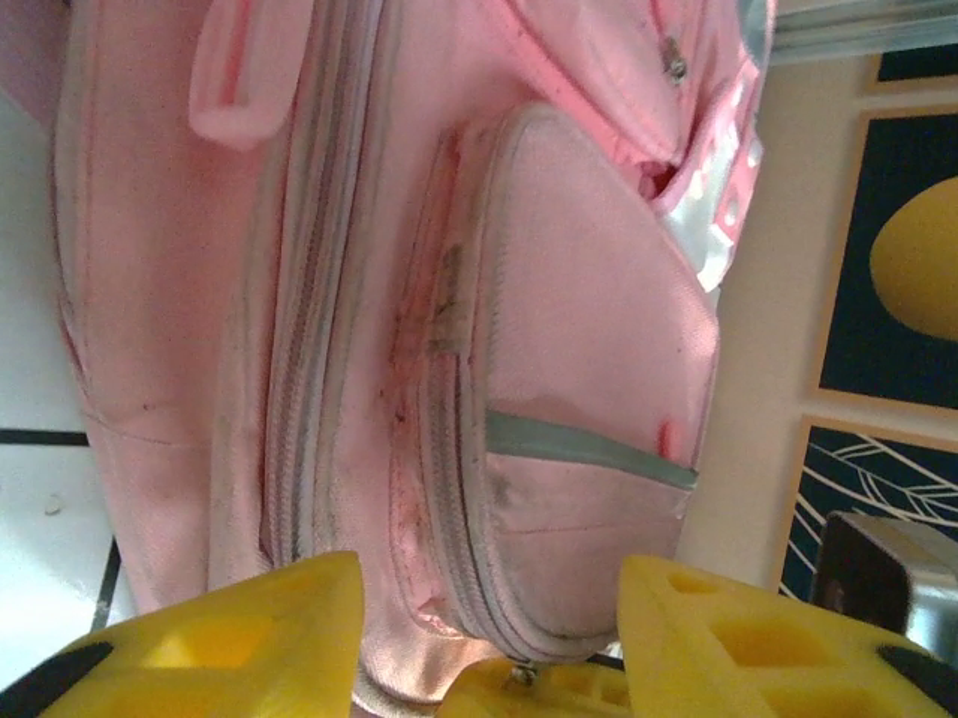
### After spinning the image a full circle, would the metal zip puller seen at (x=677, y=68) lie right or left of centre?
right

### For someone facing the lens head-on, which arm, left or right, would have to reach across their body to touch the metal zip puller seen at (x=677, y=68)?
right

